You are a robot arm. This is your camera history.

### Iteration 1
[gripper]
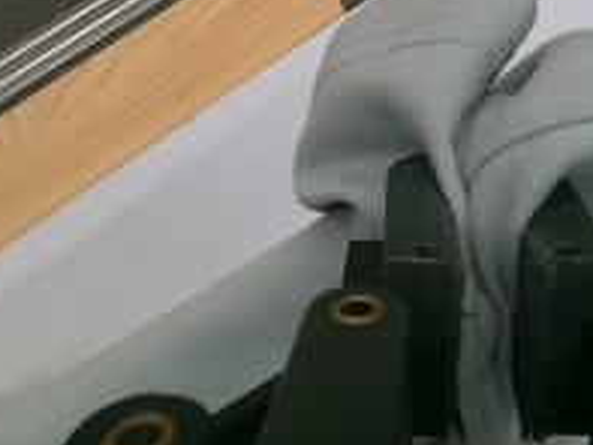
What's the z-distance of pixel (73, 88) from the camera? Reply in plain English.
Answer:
That's 44.3 cm.
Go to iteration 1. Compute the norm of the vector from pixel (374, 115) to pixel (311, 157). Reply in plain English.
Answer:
3.0 cm or so.

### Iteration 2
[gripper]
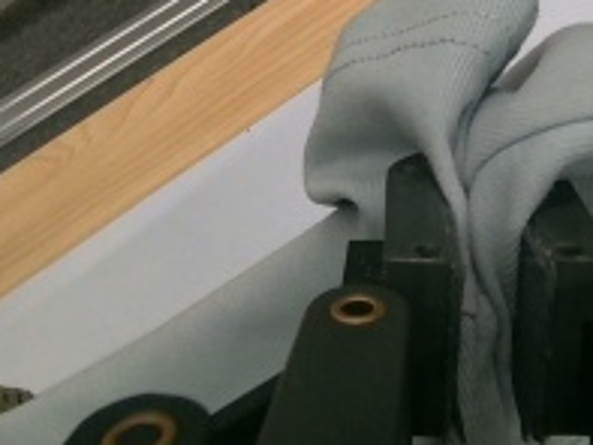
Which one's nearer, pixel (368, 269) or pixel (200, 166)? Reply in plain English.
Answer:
It's pixel (368, 269).
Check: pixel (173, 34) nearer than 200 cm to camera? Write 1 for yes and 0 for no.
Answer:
1
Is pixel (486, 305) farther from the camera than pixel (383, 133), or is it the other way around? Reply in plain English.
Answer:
Pixel (383, 133), I'd say.
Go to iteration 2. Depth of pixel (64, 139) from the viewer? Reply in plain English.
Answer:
Somewhere near 48.5 cm.
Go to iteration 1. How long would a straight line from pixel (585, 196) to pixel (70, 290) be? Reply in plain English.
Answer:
31.2 cm
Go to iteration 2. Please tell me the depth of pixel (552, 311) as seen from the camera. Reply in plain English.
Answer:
7.6 cm, roughly.
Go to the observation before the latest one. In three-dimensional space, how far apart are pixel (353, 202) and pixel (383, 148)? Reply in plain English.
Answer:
Looks like 1.8 cm.
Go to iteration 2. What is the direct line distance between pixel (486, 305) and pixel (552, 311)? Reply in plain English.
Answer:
It comes to 1.8 cm.
